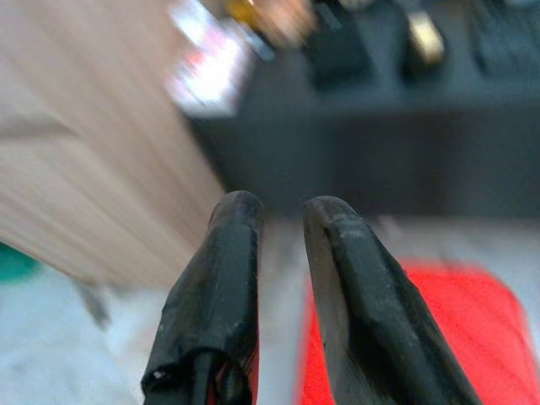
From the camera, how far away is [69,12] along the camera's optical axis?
1.239ft

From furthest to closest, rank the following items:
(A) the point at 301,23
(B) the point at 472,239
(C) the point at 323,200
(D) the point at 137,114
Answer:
(B) the point at 472,239 > (A) the point at 301,23 > (D) the point at 137,114 > (C) the point at 323,200

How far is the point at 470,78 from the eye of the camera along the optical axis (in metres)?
0.444

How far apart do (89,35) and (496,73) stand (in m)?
0.510

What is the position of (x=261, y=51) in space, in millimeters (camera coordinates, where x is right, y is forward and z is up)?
(-13, 615, 263)

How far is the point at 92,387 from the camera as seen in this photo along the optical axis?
90.6 cm

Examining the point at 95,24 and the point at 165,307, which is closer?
the point at 165,307

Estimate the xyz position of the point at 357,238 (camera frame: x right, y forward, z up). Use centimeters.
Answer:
(1.8, 7.0, -0.8)

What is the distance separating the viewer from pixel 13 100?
342 millimetres

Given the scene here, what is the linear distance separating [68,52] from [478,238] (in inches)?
37.54

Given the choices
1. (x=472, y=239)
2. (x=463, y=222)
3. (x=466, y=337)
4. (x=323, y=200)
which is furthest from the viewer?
(x=472, y=239)

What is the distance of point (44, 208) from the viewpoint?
0.599 metres

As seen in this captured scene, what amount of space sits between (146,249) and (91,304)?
0.569 m

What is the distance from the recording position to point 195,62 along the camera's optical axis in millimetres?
518

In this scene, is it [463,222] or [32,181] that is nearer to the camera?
[32,181]

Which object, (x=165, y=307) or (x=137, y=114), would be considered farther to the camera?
(x=137, y=114)

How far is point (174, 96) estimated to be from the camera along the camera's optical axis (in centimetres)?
53.5

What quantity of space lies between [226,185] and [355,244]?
648 millimetres

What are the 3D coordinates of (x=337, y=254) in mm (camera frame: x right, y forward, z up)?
(14, 67, -11)

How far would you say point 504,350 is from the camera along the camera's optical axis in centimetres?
36.3

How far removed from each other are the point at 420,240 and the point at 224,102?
2.188ft

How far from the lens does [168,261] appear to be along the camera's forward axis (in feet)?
2.327

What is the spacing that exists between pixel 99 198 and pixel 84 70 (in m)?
0.188
